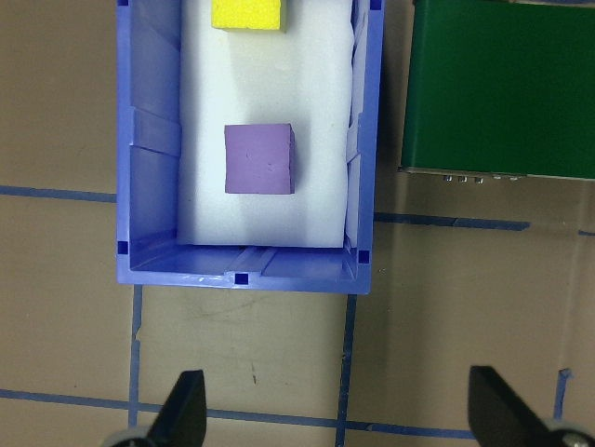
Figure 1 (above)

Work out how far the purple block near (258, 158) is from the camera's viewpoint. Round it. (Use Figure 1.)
15 in
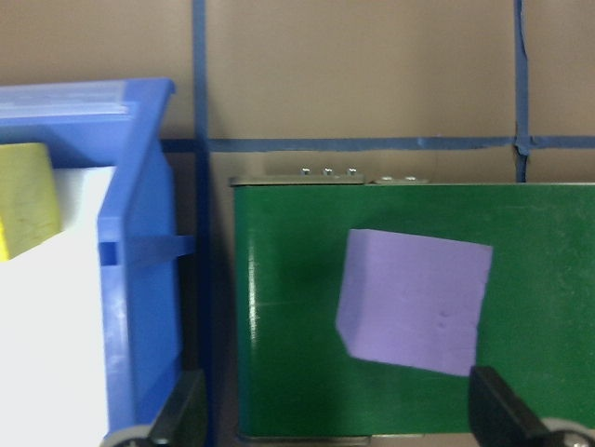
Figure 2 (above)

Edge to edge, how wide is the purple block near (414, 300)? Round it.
3 in
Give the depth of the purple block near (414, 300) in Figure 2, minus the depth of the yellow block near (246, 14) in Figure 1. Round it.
-4 in
